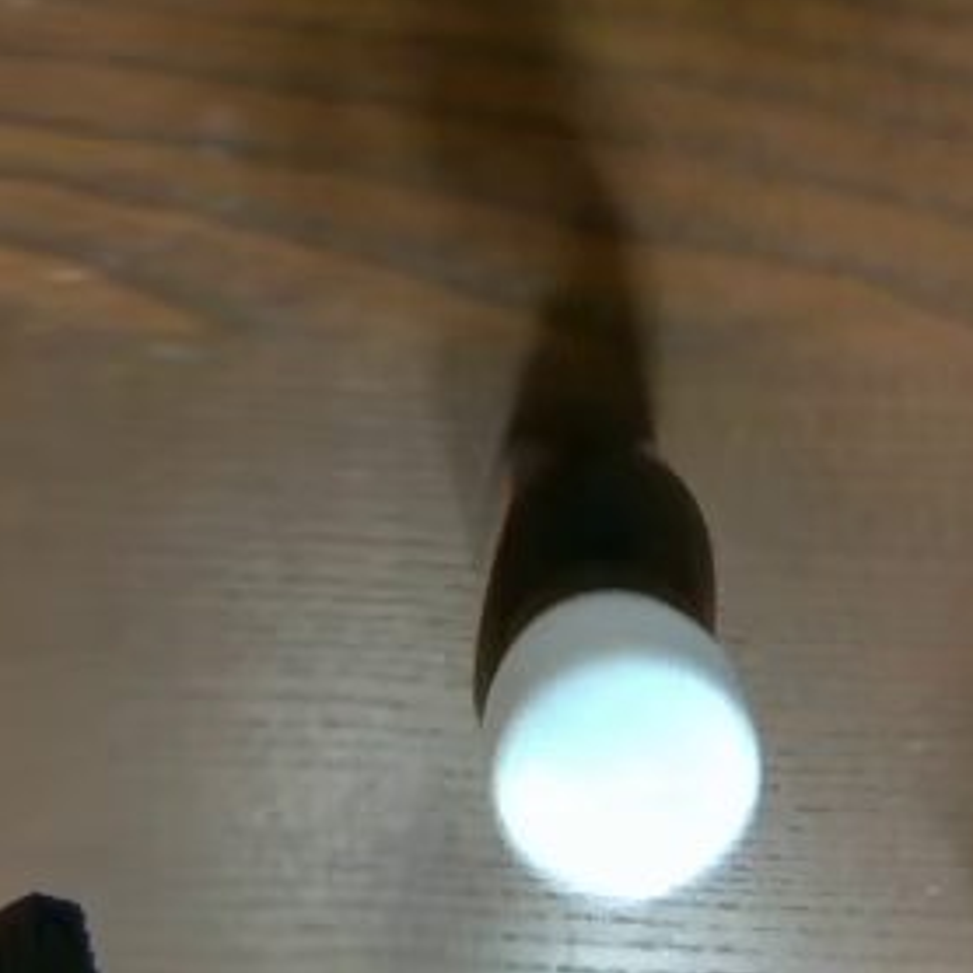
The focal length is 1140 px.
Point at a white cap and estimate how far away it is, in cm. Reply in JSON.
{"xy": [621, 736], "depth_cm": 11.9}
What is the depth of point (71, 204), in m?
0.21
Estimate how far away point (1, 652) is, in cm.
22.9
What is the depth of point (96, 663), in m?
0.23
